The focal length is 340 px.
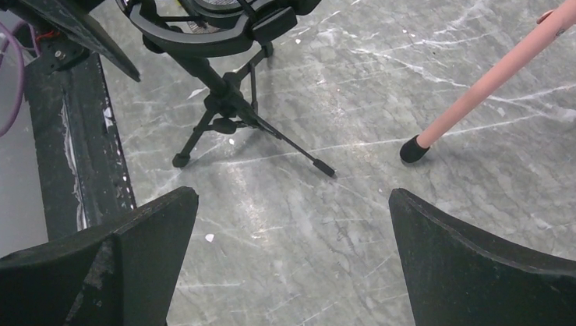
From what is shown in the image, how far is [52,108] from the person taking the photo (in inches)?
18.91

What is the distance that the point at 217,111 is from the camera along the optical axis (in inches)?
12.24

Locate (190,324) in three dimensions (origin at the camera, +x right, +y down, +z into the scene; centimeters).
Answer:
(-9.6, 15.8, 34.0)

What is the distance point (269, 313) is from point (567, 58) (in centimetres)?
37.1

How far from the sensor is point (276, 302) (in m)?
0.322

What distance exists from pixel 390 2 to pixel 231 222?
30.4 cm

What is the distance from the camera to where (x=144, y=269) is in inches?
4.25

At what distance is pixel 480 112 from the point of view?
12.36 inches

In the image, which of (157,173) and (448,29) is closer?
(448,29)

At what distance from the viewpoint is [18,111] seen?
499 mm

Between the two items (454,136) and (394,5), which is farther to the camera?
(394,5)

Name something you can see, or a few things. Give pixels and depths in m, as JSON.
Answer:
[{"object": "stand", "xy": [217, 85], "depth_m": 0.283}]

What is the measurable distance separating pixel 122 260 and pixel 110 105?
0.422 meters

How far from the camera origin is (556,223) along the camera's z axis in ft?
0.891

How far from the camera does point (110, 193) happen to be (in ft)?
1.353

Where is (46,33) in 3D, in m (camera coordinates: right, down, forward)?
(-0.364, -0.195, 0.516)

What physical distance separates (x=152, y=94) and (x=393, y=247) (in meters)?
0.344
